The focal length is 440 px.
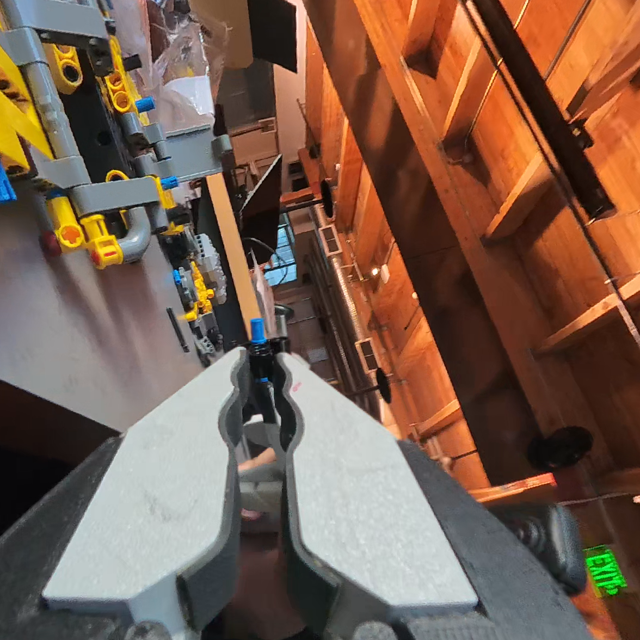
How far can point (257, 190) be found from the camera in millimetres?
1130

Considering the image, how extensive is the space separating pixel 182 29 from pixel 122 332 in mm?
474

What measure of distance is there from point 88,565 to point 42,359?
7.0cm

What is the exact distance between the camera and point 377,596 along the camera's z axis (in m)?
0.060

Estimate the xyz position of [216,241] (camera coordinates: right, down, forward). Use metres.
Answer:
(-0.208, -0.146, 0.882)

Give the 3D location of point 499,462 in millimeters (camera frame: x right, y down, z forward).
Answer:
(1575, 1301, 3974)

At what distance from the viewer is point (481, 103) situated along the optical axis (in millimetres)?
4990

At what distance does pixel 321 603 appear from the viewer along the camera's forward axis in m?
0.064

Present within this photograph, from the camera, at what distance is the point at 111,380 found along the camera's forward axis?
15.7cm

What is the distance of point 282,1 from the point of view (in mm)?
1908

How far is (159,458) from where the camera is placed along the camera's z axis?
0.082 metres

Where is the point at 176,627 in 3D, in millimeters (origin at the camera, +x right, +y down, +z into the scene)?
(-23, 49, 60)

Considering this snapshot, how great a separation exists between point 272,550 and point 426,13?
6.236 meters

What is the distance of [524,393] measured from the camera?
421.5 centimetres

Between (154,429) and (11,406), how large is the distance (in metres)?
0.042

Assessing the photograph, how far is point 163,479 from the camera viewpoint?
0.252 feet
